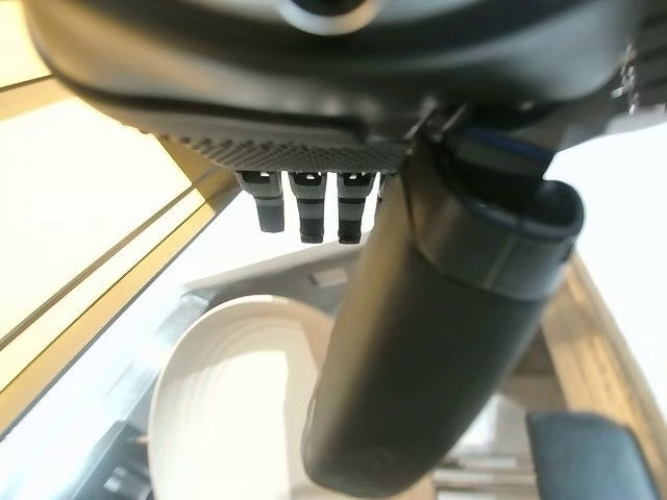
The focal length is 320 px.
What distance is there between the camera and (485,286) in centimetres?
5.4

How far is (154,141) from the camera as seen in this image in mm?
698

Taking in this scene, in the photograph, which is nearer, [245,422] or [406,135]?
[406,135]

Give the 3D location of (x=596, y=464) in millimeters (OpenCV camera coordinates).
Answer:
(83, 68, 108)

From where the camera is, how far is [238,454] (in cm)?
21.7

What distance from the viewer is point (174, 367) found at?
230 millimetres

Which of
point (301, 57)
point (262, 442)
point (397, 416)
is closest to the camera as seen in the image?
point (301, 57)

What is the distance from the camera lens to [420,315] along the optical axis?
6.0 cm

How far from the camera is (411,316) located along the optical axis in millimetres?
61

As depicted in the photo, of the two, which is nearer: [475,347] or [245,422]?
[475,347]

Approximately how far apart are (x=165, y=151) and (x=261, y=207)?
72.3 cm

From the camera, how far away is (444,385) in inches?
2.59

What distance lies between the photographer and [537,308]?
60 millimetres

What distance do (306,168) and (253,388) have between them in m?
0.186

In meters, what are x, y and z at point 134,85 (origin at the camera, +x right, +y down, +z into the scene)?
(-0.035, -0.029, 0.052)

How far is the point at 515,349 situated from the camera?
65mm

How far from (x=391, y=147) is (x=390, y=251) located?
23 mm

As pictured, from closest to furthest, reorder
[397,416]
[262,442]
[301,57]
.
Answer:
[301,57] → [397,416] → [262,442]

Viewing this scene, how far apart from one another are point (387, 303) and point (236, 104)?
0.046m

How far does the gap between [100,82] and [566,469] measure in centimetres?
16.5

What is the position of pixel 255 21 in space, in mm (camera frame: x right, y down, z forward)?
(-12, -32, 42)

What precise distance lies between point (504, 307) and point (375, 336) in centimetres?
2.6
